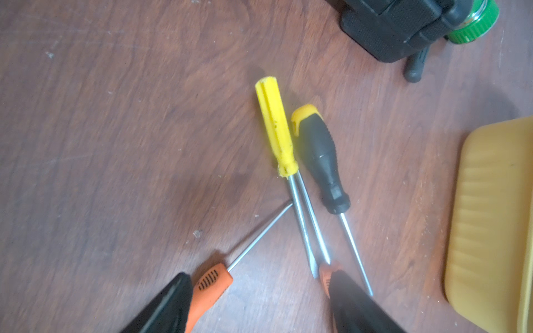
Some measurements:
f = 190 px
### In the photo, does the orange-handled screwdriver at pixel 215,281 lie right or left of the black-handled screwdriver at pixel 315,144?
Left.

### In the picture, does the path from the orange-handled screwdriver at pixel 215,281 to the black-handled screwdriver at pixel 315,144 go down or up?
Up.

